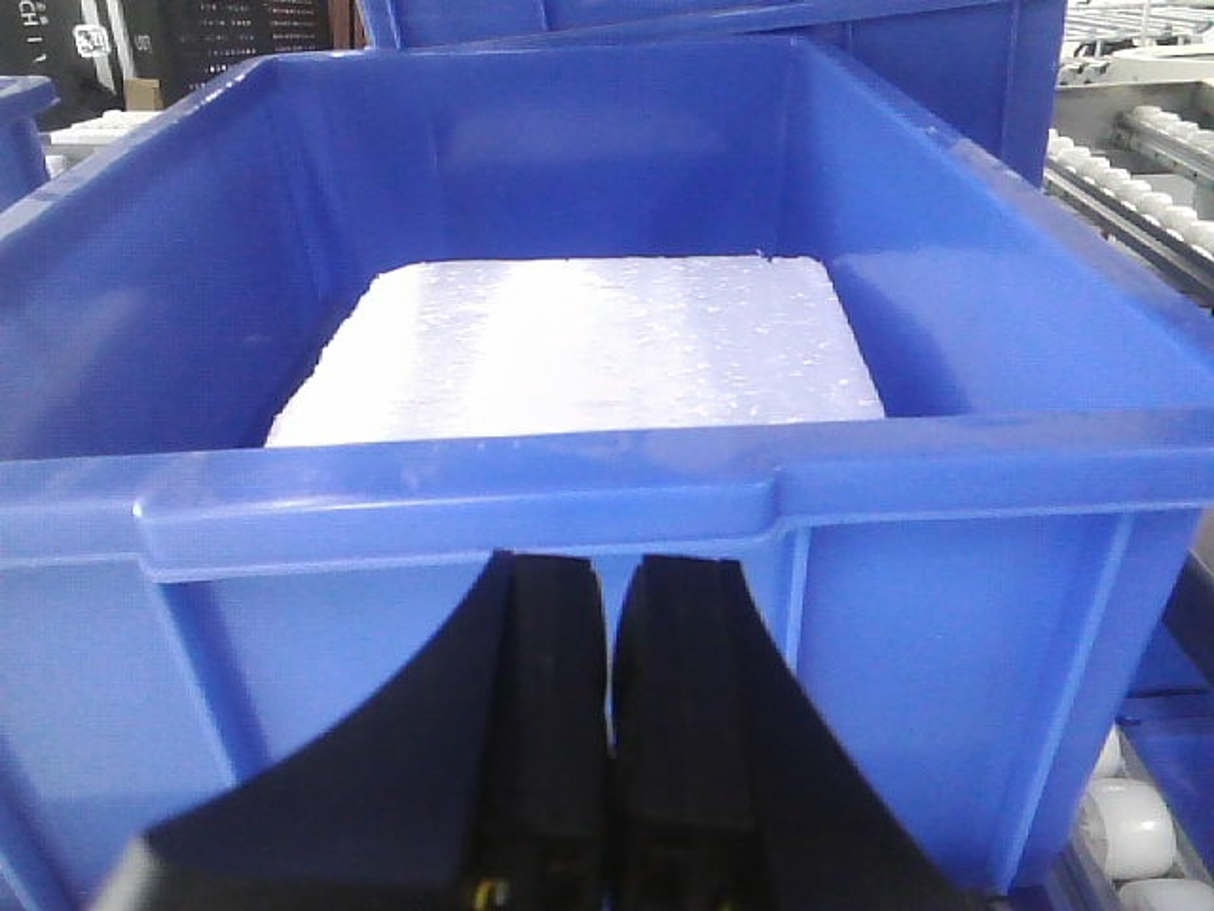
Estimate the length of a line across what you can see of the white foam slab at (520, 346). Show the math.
True span ≈ 24.0 cm
Opposite edges: (323, 356), (850, 332)
Span in the image = √((850 - 323)² + (356 - 332)²) = 528 px
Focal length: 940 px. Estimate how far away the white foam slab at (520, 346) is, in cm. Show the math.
Depth = focal length × true span / span in the image = 940 × 24.0 / 528 = 42.7 cm
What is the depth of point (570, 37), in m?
0.612
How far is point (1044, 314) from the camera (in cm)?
27.9
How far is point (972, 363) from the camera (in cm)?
33.2
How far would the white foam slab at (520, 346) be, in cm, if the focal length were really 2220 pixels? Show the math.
Depth = focal length × true span / span in the image = 2220 × 24.0 / 528 = 100.9 cm
